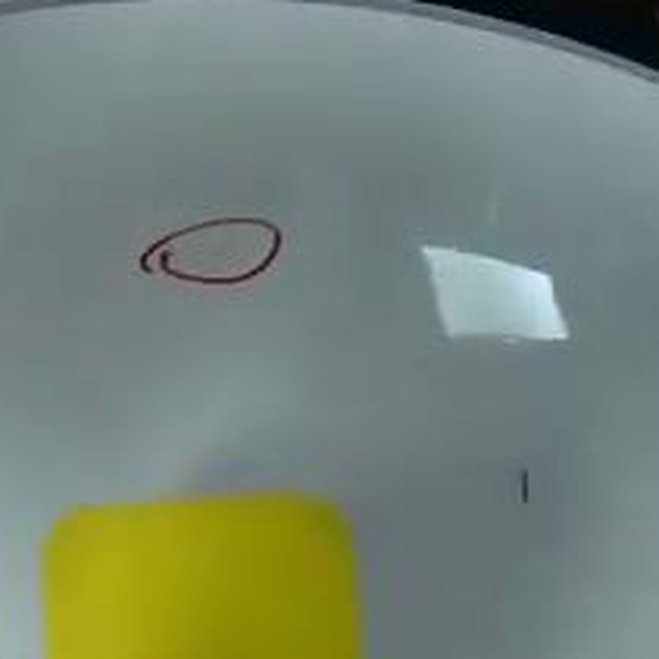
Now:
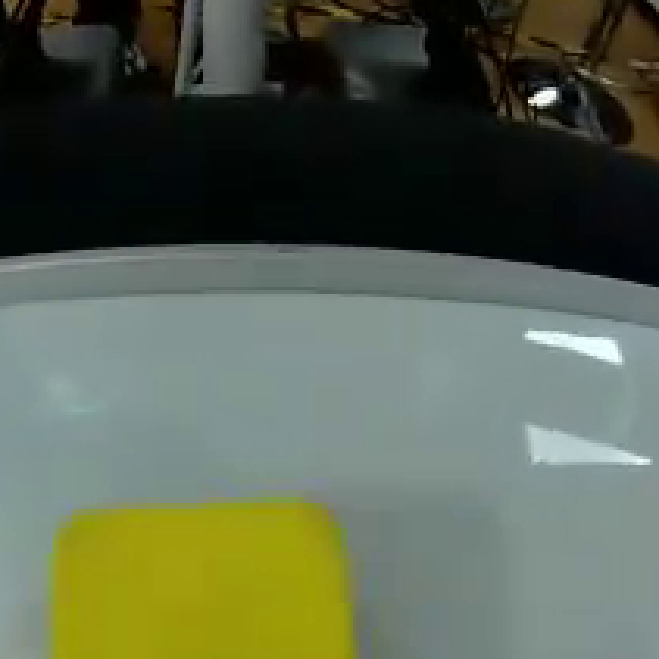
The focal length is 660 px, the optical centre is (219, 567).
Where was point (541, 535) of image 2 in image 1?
[257, 85]
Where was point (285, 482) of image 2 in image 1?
[99, 72]
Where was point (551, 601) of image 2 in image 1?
[263, 111]
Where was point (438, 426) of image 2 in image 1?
[192, 46]
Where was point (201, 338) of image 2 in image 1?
[57, 26]
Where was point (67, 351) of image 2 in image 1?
out of view
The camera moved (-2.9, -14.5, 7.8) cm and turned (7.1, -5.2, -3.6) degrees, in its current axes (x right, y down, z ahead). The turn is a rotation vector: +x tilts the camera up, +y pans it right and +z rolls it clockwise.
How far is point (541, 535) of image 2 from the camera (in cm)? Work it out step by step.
In image 1: (257, 85)
Lens distortion: too large to triangulate
Estimated depth ≈ 13.6 cm
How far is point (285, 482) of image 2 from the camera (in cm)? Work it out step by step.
In image 1: (99, 72)
Lens distortion: too large to triangulate
Estimated depth ≈ 13.9 cm
